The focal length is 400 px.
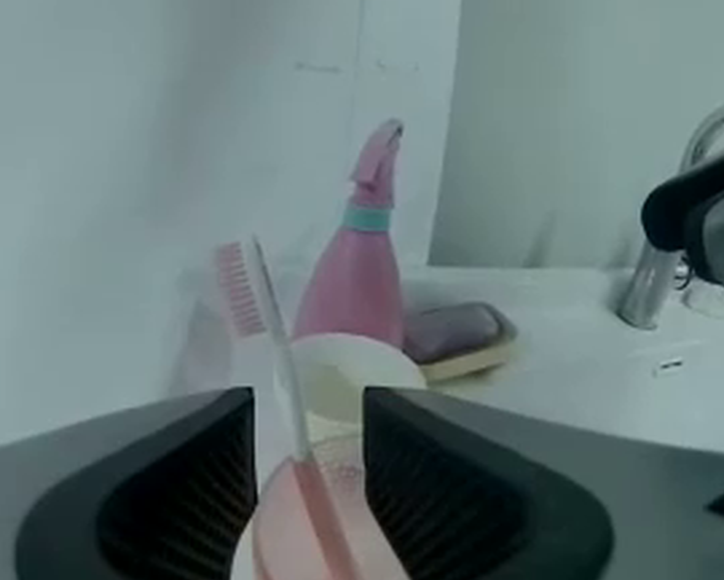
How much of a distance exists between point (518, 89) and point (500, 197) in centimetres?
15.6

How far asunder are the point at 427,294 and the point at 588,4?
0.496 meters

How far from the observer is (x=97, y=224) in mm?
366

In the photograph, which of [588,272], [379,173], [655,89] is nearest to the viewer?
[379,173]

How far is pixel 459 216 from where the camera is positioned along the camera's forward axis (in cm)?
57.3

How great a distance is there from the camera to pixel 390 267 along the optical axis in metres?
0.282

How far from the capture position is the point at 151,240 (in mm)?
381

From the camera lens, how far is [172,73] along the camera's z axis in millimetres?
313

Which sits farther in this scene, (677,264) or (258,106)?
(677,264)

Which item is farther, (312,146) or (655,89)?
(655,89)

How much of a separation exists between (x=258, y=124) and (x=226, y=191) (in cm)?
7.3

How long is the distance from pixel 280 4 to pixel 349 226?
0.226 m

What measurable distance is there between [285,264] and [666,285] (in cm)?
43.1

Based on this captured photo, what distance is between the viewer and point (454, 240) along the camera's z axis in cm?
58.7

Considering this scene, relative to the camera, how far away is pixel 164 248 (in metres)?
0.386

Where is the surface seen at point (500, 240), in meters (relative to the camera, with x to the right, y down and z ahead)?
(0.209, -0.070, 0.601)

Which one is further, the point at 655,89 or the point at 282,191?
the point at 655,89

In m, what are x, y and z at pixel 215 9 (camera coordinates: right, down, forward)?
(-0.131, -0.250, 0.292)

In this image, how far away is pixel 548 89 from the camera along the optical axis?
514mm

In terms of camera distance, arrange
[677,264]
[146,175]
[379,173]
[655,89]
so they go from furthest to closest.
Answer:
[655,89], [677,264], [146,175], [379,173]

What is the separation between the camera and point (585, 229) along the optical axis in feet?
2.034

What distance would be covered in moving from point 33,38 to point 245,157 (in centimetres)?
25.8

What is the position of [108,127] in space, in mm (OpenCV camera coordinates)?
(-247, -149, 326)
